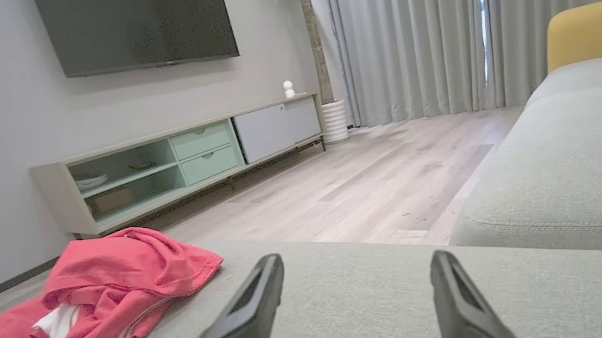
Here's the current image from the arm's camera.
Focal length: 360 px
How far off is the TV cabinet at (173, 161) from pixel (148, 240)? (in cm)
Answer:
Around 183.3 centimetres
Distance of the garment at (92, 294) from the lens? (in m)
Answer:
Around 0.384 metres
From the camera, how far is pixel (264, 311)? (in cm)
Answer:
Around 8.3 centimetres
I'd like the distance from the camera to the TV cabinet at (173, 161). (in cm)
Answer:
Around 220.1 centimetres
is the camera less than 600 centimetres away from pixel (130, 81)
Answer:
Yes
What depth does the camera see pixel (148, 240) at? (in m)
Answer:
Around 0.449 metres
